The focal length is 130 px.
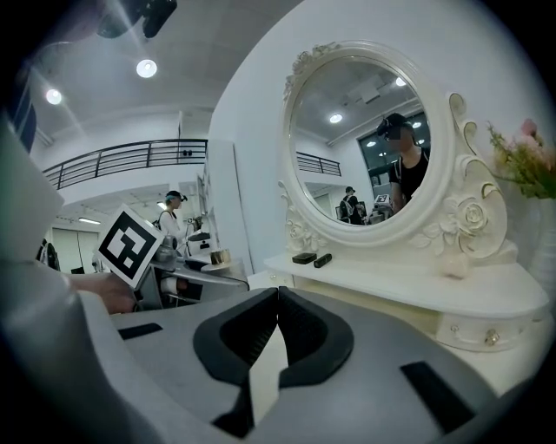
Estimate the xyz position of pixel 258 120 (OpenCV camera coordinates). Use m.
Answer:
(-0.133, -0.668, 0.730)

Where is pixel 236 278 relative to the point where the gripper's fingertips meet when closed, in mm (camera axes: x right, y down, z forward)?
(-52, 28, 66)

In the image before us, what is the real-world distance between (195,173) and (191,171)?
12.8cm

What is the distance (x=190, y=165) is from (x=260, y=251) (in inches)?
122.66

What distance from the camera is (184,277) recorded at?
120 mm

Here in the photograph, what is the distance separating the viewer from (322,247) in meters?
0.421

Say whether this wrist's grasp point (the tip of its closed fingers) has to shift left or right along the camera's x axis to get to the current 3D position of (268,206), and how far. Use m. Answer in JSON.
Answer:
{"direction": "left", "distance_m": 0.056}

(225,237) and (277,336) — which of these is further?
(225,237)

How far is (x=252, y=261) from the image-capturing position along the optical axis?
1.127 metres

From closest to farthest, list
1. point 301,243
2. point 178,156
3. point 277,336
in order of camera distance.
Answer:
1. point 277,336
2. point 301,243
3. point 178,156

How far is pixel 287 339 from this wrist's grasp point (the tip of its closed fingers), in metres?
0.049

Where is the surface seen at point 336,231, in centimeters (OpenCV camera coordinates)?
(16.5, 2.7, 35.7)

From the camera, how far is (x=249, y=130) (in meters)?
0.849

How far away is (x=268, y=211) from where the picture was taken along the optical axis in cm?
77.0

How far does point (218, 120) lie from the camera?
1797 mm

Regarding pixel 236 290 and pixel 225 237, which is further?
pixel 225 237

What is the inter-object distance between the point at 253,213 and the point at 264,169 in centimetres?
34.9

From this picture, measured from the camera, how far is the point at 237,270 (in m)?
0.178

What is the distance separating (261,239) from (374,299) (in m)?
0.751

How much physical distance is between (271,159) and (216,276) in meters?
0.656

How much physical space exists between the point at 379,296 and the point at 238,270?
0.781 feet

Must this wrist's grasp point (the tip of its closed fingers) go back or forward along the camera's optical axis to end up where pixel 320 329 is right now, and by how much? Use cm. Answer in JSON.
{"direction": "back", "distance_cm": 4.9}

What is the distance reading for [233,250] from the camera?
3.547 feet

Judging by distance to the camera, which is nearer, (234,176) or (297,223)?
(297,223)

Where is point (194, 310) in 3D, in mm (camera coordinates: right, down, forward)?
(-51, 53, 62)

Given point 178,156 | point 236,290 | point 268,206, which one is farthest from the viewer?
point 178,156

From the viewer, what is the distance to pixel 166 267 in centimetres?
11.4
